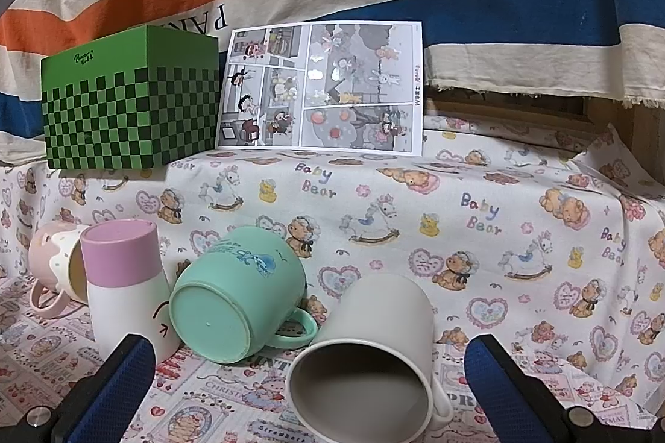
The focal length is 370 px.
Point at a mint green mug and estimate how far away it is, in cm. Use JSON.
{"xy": [239, 294], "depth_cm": 24.9}
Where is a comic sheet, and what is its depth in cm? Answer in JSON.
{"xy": [324, 89], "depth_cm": 37.8}
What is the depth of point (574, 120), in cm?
33.4
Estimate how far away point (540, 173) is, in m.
0.298
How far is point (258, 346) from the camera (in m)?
0.263
